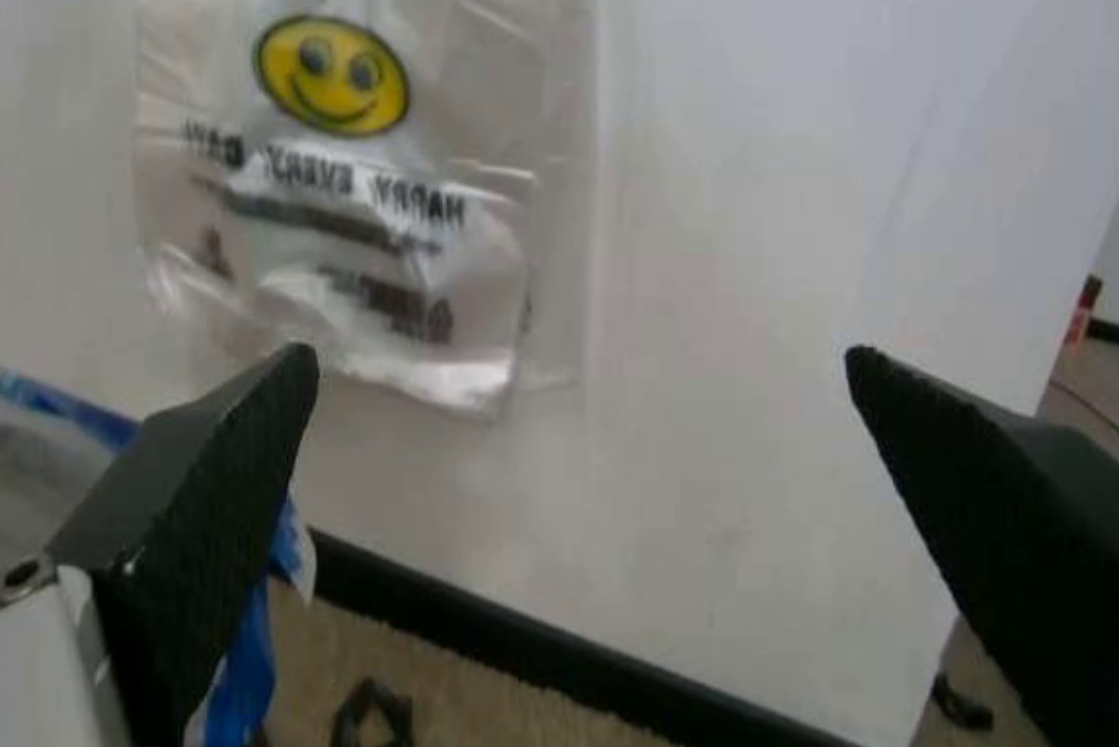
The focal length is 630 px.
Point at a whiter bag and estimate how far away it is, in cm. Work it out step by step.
Pixel: (347, 36)
Edges: (140, 108), (547, 149)
Size in pixels = sqrt((547 - 140)^2 + (149 - 108)^2) = 409 px
Real size: about 31.5 cm
Depth = focal length * real size / size in pixels = 630 * 31.5 / 409 = 48.5 cm
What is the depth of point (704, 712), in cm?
53.2
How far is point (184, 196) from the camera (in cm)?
48.8
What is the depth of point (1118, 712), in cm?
7.0
